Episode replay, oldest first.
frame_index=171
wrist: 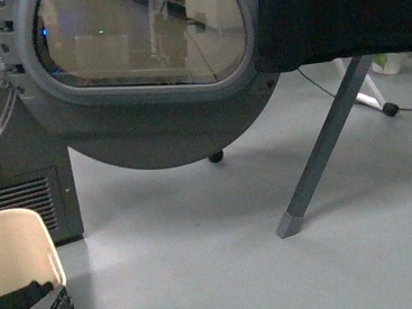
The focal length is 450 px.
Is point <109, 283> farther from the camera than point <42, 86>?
yep
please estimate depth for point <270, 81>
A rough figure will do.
Approximately 80 centimeters.
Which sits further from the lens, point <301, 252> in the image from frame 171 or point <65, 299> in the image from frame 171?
Point <301, 252> in the image from frame 171, it's more distant.
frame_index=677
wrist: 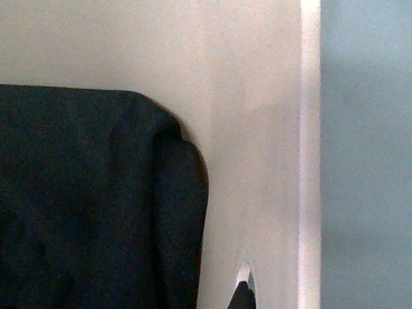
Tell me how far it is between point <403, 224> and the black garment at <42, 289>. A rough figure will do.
About 27 centimeters.
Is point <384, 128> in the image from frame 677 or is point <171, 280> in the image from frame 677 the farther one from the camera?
Point <384, 128> in the image from frame 677 lies farther out.
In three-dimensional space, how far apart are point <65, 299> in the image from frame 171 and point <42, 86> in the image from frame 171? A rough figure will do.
It's about 71 centimeters.
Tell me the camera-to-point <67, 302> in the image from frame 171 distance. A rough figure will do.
I'd estimate 10 centimeters.
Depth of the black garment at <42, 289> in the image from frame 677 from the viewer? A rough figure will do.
Somewhere near 20 centimeters.
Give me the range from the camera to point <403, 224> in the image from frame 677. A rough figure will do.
About 34 centimeters from the camera.
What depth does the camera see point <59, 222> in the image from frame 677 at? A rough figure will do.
The depth is 21 centimeters.
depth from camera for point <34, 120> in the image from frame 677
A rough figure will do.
I'd estimate 22 centimeters.
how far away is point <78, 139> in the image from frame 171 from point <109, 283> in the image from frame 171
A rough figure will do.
I get 31 centimeters.
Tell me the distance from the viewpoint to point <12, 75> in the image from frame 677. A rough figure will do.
About 22 centimeters.
